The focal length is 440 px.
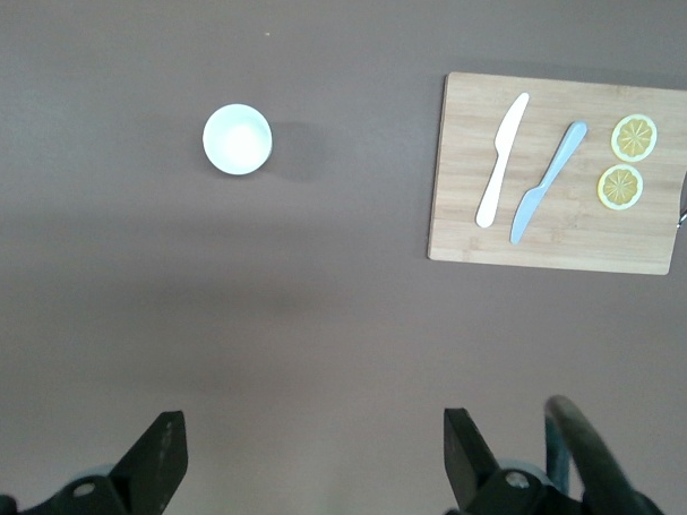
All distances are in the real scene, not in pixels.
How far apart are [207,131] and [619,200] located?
20.80 inches

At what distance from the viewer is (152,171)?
56.7 cm

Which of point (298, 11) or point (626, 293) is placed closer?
point (298, 11)

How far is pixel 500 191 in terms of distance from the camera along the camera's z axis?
570 mm

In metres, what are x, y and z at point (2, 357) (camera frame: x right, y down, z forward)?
(-0.481, 0.141, 0.613)

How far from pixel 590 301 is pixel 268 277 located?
44.6 cm

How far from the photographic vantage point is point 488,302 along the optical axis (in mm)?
605

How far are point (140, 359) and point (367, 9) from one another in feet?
1.816

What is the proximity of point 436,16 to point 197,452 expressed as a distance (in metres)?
0.680

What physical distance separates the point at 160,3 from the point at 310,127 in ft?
0.763

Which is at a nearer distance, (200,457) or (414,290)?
(414,290)

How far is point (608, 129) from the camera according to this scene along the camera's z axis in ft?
1.820

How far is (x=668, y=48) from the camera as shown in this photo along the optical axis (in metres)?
0.543

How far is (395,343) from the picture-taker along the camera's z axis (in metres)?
0.615

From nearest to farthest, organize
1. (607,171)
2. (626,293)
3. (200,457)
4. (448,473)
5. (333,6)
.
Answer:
(448,473), (333,6), (607,171), (626,293), (200,457)

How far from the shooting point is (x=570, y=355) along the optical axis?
2.039 feet

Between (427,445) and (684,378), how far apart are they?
0.385 metres

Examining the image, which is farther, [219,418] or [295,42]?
[219,418]

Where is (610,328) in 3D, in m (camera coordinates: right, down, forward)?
(0.377, 0.101, 0.614)

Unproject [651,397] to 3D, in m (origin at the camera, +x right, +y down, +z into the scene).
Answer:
(0.451, 0.206, 0.635)

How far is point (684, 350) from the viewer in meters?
0.621

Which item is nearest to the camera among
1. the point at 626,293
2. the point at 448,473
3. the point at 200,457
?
the point at 448,473

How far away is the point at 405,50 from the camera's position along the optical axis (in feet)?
1.773
